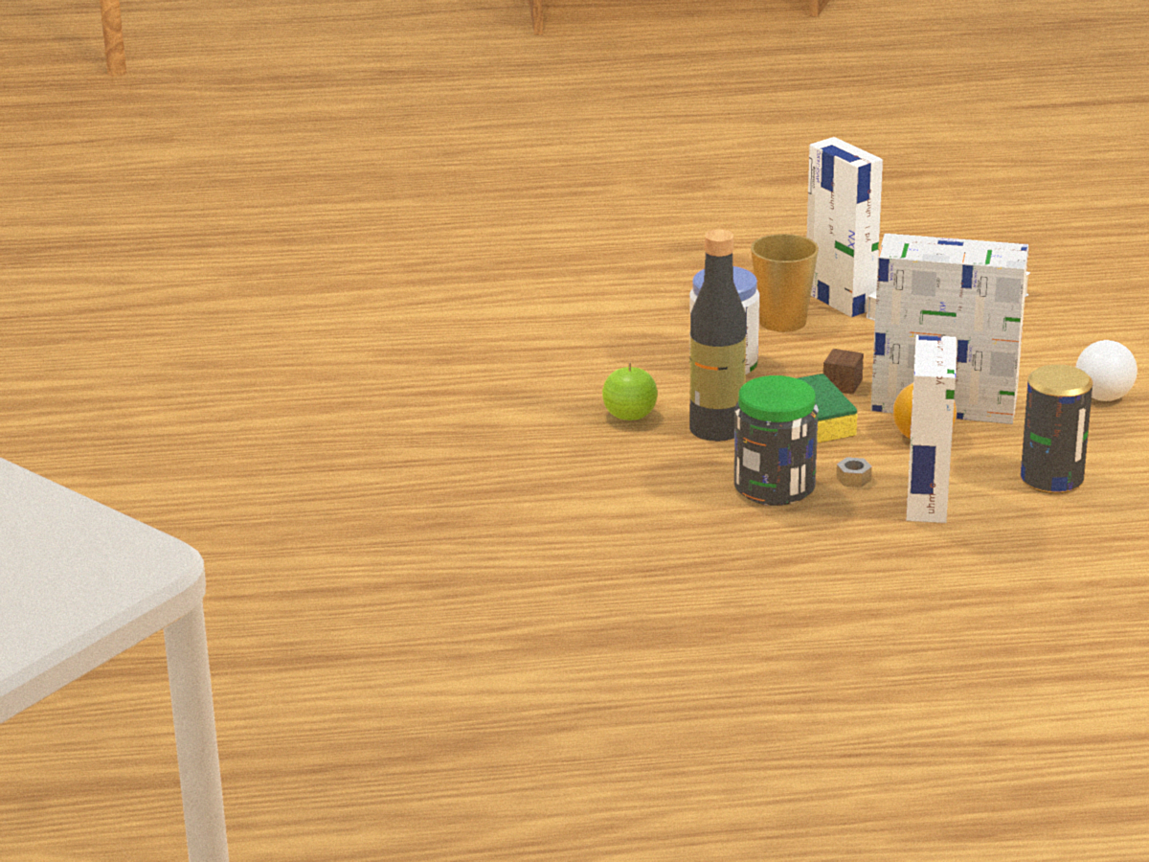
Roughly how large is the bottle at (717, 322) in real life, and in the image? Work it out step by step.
Actual span ≈ 23.8 cm
Endpoints: (716, 441), (719, 230)
Span in the image = sqrt((719 - 716)^2 + (441 - 230)^2) = 211 px
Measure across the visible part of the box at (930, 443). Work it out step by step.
Actual span ≈ 19.0 cm
Endpoints: (926, 521), (936, 336)
Span in the image = sqrt((936 - 926)^2 + (521 - 336)^2) = 185 px
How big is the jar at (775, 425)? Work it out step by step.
Actual span ≈ 13.4 cm
Endpoints: (774, 505), (776, 376)
Span in the image = sqrt((776 - 774)^2 + (505 - 376)^2) = 129 px
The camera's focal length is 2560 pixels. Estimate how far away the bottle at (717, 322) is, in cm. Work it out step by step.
Depth = focal length * actual span / span in the image = 2560 * 23.8 / 211 = 288.8 cm
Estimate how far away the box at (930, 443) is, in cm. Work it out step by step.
Depth = focal length * actual span / span in the image = 2560 * 19.0 / 185 = 262.9 cm
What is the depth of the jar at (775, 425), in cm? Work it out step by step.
Depth = focal length * actual span / span in the image = 2560 * 13.4 / 129 = 265.9 cm
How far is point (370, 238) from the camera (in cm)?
325.4
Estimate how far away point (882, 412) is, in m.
2.83
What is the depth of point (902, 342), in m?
2.78
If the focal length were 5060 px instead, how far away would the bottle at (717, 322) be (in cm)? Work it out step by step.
Depth = focal length * actual span / span in the image = 5060 * 23.8 / 211 = 570.7 cm
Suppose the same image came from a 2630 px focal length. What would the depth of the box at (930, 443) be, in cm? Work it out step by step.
Depth = focal length * actual span / span in the image = 2630 * 19.0 / 185 = 270.1 cm
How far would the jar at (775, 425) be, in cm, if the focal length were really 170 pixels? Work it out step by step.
Depth = focal length * actual span / span in the image = 170 * 13.4 / 129 = 17.7 cm
